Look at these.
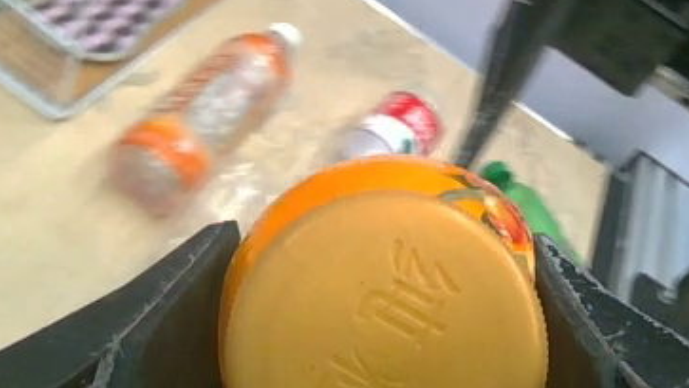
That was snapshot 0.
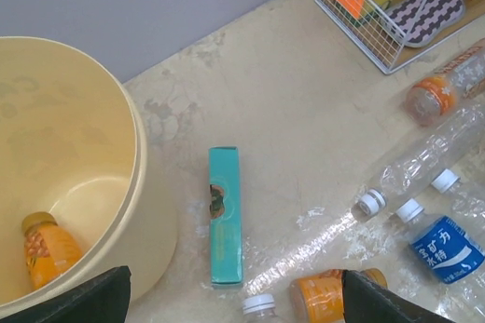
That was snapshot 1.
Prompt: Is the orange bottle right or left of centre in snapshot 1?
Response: left

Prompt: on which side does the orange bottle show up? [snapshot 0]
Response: left

